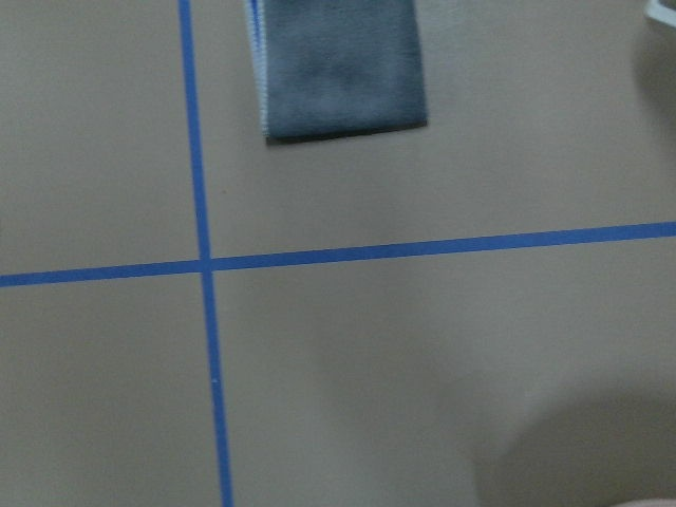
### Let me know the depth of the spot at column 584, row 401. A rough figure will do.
35 cm

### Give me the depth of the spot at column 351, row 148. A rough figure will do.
37 cm

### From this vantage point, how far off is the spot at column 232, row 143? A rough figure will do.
39 cm

